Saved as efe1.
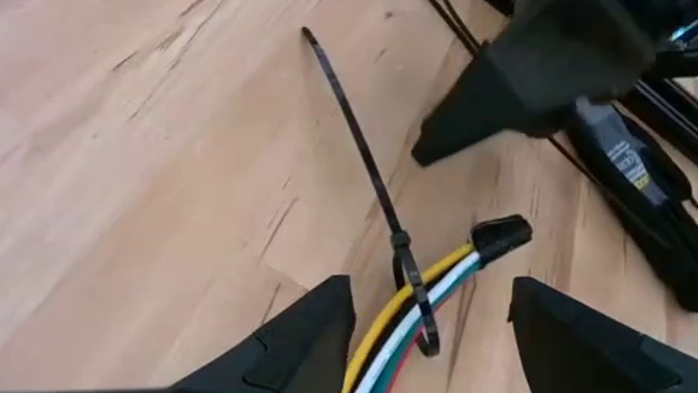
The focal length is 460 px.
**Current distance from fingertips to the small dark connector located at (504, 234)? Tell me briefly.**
The gap is 14.2 centimeters.

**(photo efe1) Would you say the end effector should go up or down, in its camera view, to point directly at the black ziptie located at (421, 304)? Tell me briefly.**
Down in the wrist-cam view.

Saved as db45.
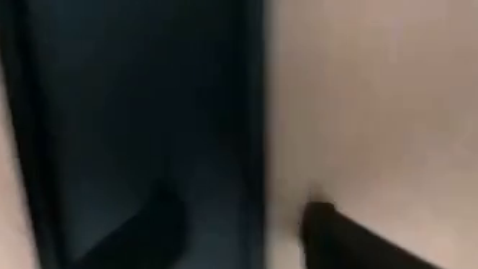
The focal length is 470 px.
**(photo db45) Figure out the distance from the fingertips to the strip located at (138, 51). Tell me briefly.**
approx 4.6 centimeters

